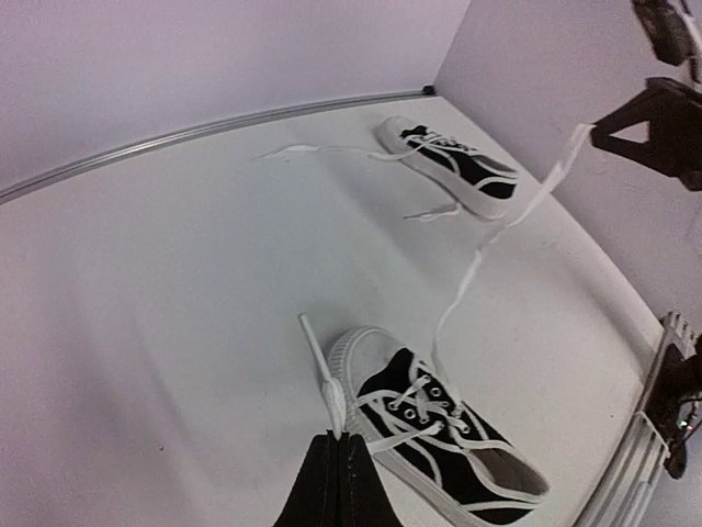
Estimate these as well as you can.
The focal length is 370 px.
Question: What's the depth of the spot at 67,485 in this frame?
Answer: The distance between the lens and the spot at 67,485 is 21.8 centimetres.

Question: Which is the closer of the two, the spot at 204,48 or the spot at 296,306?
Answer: In the depth comparison of the spot at 204,48 and the spot at 296,306, the closer one is the spot at 296,306.

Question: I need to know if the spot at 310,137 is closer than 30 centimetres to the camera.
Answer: Nope.

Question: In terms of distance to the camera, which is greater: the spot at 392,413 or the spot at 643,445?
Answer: Seen from the camera, of the spot at 392,413 and the spot at 643,445 the further one is the spot at 643,445.

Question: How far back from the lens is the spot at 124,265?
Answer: From the viewpoint of this photo, the spot at 124,265 is 36.0 centimetres away.

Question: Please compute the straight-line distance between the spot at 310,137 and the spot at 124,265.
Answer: As the crow flies, the spot at 310,137 to the spot at 124,265 is 34.1 centimetres.

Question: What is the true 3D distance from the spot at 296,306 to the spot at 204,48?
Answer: Straight-line distance, the spot at 296,306 to the spot at 204,48: 38.0 centimetres.

